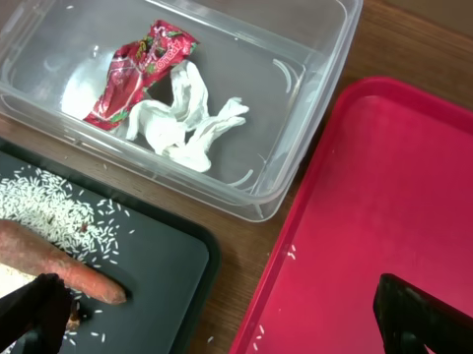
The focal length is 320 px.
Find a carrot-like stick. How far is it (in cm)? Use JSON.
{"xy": [43, 258], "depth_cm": 25.6}
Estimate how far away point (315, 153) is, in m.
0.302
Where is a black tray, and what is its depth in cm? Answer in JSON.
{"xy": [163, 266], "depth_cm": 28.4}
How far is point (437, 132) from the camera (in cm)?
32.0
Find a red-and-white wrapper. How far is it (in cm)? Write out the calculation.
Pixel: (138, 69)
Opposite edges: (114, 55), (148, 88)
Apparent span = √((148 − 114)² + (88 − 55)²) = 47 px
True span ≈ 4.0 cm
Distance from the camera = focal length × true span ÷ apparent span = 320 × 4.0 ÷ 47 = 27.2 cm
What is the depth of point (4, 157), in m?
0.301
